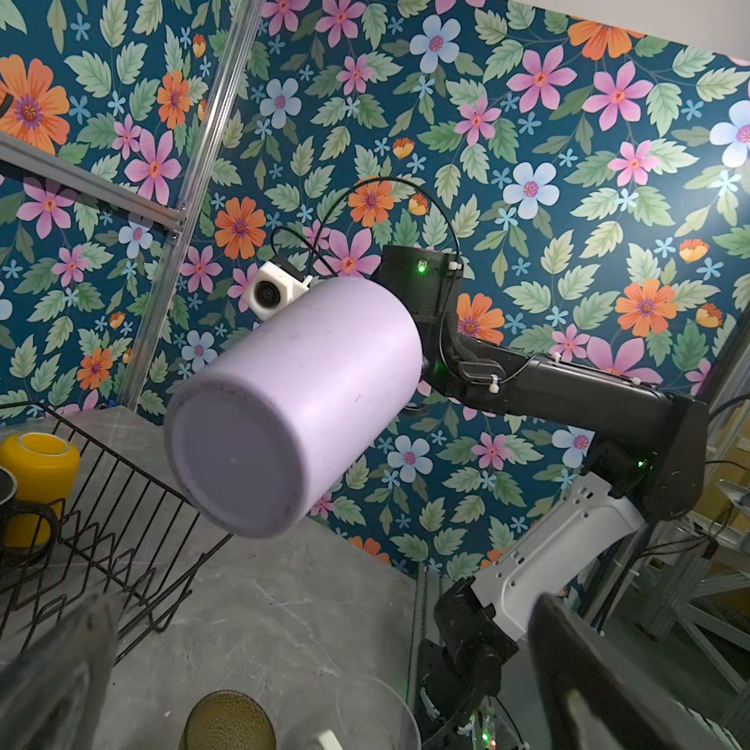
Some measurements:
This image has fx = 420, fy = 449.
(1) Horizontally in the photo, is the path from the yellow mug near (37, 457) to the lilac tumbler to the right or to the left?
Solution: right
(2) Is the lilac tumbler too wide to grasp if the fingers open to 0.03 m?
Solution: yep
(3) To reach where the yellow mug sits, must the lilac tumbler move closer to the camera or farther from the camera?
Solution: farther
